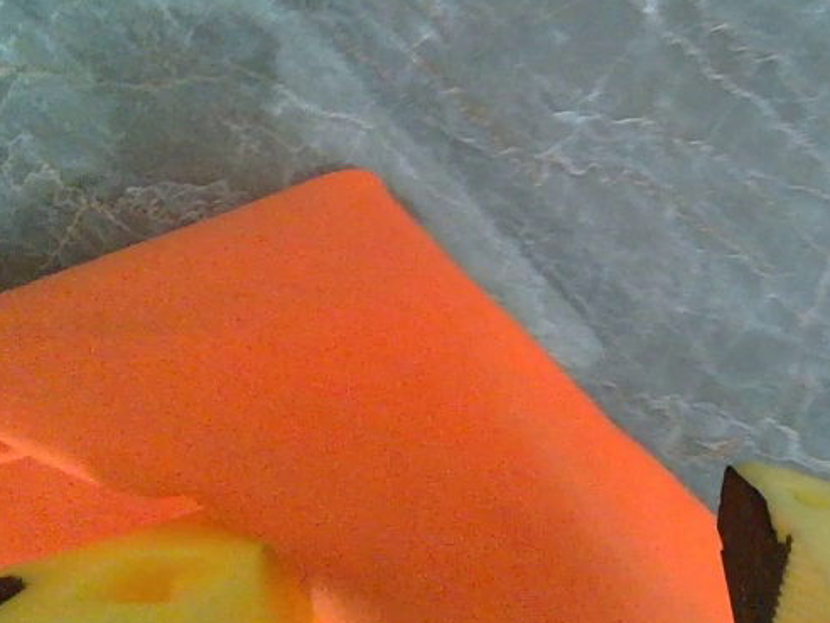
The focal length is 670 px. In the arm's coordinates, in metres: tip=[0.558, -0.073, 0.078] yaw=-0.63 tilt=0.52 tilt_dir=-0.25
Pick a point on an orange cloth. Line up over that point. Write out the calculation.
Orange cloth: at (287, 363)
Where the gripper would land: (449, 417)
Gap right in the picture ≈ -0.026 m
Gap up in the picture ≈ 0.015 m
Picture right, in the arm's axes = (cos(yaw), sin(yaw)) = (cos(-0.63), sin(-0.63)) = (0.808, -0.589)
Picture up, in the arm's axes = (-sin(yaw), cos(yaw)) = (0.589, 0.808)
Move = gap right × picture right + gap up × picture up = -0.026 × (0.808, -0.589) + 0.015 × (0.589, 0.808) = (-0.012, 0.027) m
Goal = tip + move = (0.558, -0.073) + (-0.012, 0.027) = (0.546, -0.046) m
Distance to move = √((-0.012)² + 0.027²) = 0.030 m
Lined up before moving (within 0.02 m)? 0.030 ≥ 0.02, so no
